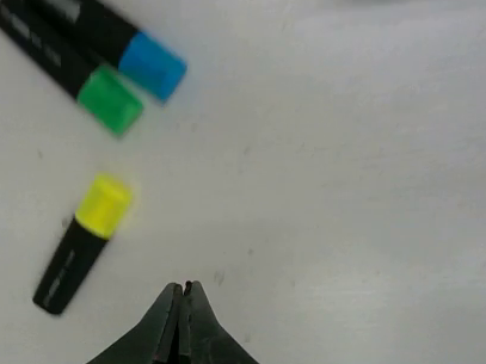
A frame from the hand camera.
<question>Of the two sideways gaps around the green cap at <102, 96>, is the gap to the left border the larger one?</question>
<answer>no</answer>
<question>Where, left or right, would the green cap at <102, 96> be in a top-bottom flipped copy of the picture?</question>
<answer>left</answer>
